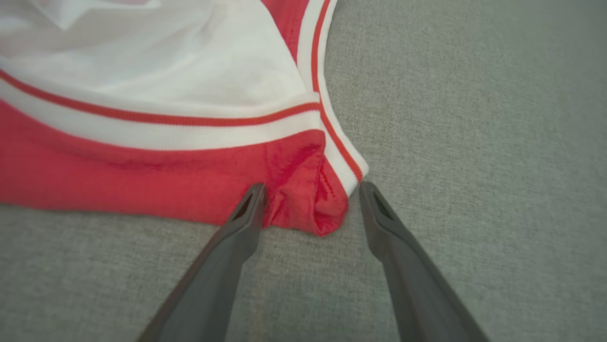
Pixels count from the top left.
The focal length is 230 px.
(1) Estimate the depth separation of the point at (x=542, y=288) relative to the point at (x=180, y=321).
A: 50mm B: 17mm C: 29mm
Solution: A
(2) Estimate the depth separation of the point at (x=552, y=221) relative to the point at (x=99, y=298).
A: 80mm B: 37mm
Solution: B
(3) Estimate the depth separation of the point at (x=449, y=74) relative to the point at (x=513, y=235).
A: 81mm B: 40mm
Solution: B
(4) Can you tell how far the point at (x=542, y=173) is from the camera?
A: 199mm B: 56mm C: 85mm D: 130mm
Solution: D
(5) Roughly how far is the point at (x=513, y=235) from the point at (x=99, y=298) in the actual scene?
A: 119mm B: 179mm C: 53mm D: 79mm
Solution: B
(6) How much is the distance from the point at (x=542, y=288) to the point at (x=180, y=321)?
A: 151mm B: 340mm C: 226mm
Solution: A
